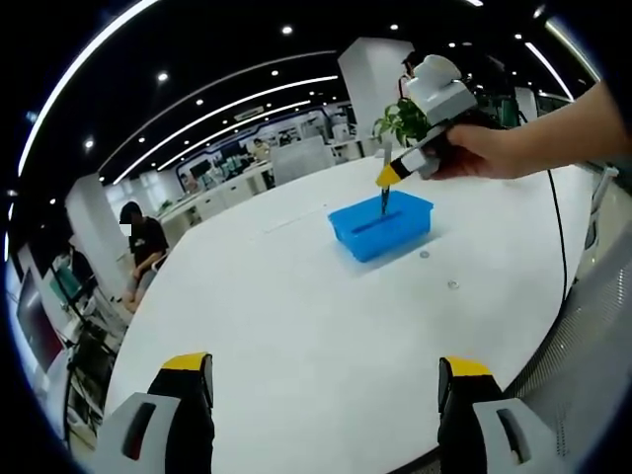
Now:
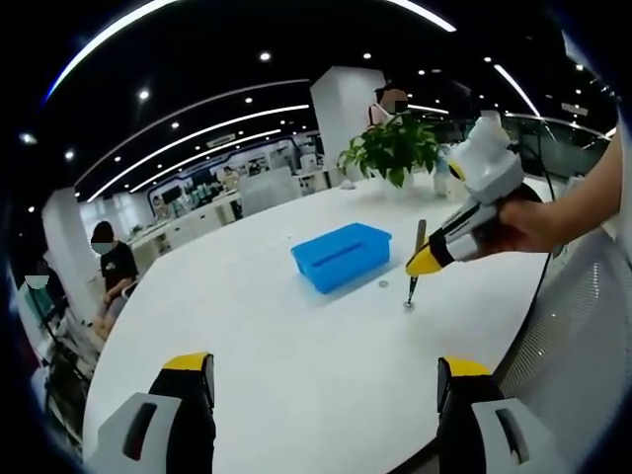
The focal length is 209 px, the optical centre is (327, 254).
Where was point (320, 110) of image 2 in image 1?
[350, 80]
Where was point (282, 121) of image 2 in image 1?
[312, 92]
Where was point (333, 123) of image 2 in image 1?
[364, 93]
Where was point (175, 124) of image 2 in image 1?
[199, 101]
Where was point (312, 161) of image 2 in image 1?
[344, 131]
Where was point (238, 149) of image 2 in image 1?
[267, 121]
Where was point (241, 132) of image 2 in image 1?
[269, 105]
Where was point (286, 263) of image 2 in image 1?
[323, 230]
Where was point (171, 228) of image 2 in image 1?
[201, 200]
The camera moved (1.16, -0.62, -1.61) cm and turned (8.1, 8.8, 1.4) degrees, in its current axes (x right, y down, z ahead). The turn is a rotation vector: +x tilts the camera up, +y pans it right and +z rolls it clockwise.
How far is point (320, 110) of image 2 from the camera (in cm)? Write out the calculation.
In image 1: (350, 80)
Lens distortion: too large to triangulate
Depth by eye ≈ 310.5 cm
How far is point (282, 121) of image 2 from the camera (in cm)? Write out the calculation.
In image 1: (312, 92)
Lens distortion: too large to triangulate
Depth by eye ≈ 441.4 cm
